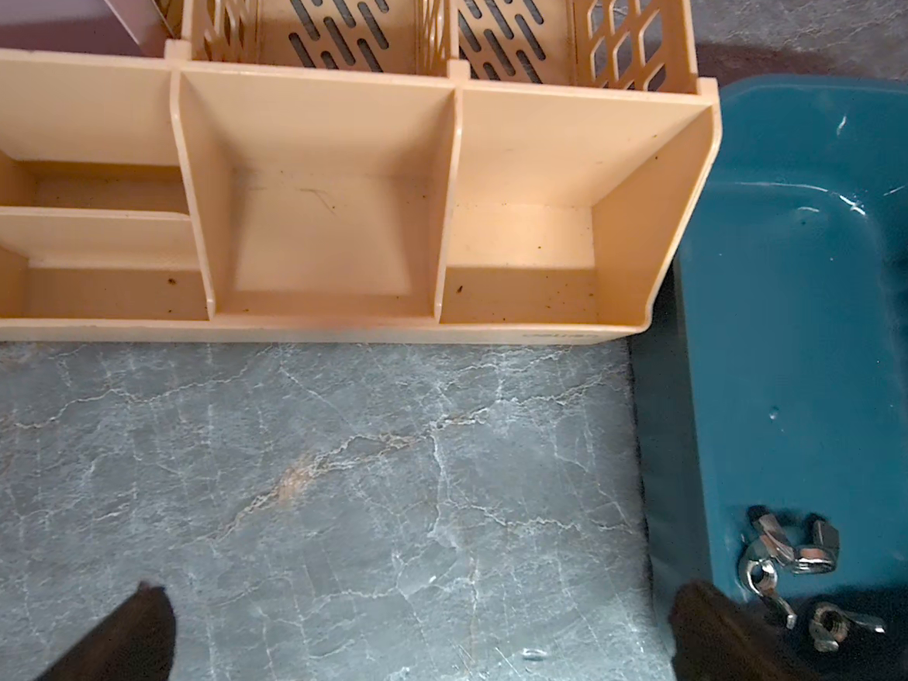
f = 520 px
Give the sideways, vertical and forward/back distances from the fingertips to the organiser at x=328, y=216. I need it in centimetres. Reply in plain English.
For the tool tip to get to the organiser at x=328, y=216, move it 4 centimetres left, 3 centimetres up and 14 centimetres forward.
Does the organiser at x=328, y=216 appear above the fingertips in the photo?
Yes.
